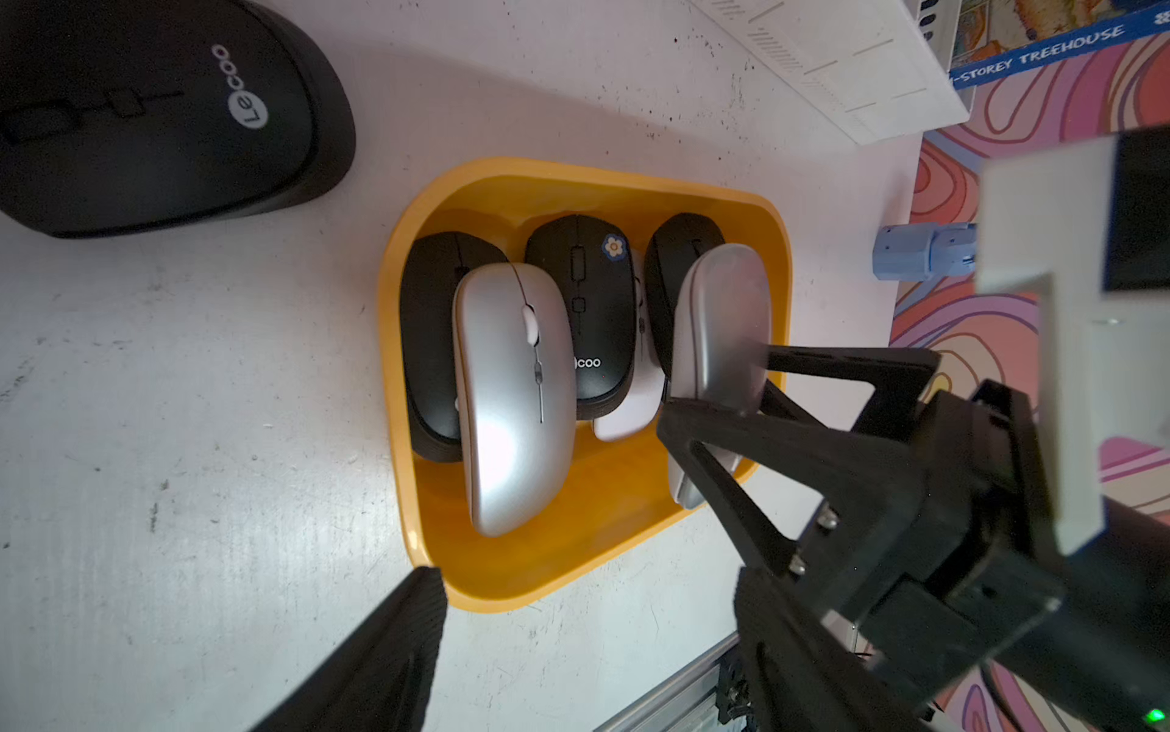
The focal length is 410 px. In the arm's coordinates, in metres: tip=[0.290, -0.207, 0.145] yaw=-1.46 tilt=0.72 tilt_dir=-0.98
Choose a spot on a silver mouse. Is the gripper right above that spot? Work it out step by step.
Silver mouse: at (723, 328)
Where the gripper would land: (460, 474)
Offset right in the picture ≈ 0.095 m
Offset up in the picture ≈ 0.050 m
Picture right, in the arm's axes = (cos(yaw), sin(yaw)) = (cos(-1.46), sin(-1.46)) = (0.111, -0.994)
Picture up, in the arm's axes = (-sin(yaw), cos(yaw)) = (0.994, 0.111)
Move = offset right × picture right + offset up × picture up = 0.095 × (0.111, -0.994) + 0.050 × (0.994, 0.111) = (0.060, -0.089) m
Goal = tip + move = (0.290, -0.207) + (0.060, -0.089) = (0.350, -0.296) m
Distance to move = √(0.060² + (-0.089)²) = 0.107 m
Lined up (within 0.02 m)? 0.107 ≥ 0.02, so no
